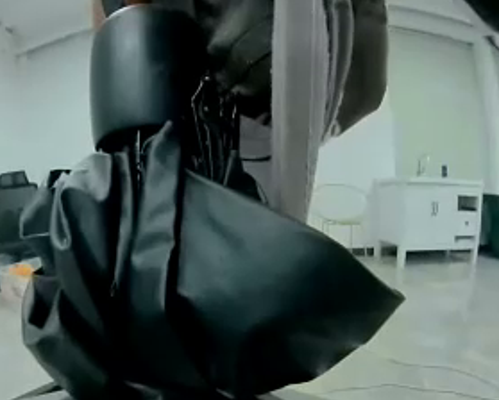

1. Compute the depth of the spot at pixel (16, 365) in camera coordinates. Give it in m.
0.76 meters
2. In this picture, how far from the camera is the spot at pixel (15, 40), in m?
2.39 meters
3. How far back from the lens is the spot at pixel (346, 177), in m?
2.91 meters
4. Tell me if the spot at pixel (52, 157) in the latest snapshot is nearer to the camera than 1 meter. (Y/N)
N
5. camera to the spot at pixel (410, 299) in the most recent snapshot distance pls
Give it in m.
1.74 meters
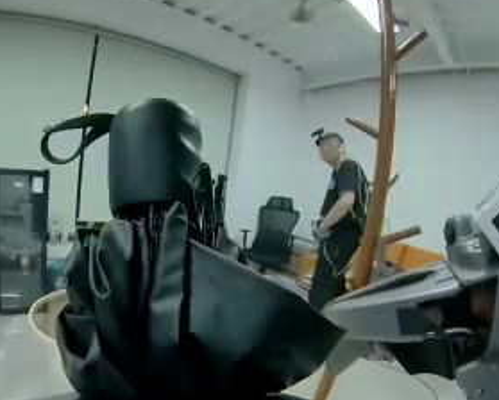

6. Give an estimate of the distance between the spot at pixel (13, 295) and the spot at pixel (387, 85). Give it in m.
2.26 meters
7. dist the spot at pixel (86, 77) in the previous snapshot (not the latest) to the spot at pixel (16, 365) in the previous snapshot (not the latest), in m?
2.95 meters
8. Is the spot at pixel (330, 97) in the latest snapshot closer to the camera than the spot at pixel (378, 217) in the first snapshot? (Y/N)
N
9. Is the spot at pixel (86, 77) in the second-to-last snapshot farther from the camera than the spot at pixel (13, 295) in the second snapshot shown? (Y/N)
Y
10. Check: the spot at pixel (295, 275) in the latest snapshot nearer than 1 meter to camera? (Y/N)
N
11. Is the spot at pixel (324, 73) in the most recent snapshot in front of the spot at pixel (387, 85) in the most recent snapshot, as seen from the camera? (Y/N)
N
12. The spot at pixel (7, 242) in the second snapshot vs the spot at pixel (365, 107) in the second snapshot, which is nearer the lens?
the spot at pixel (7, 242) in the second snapshot
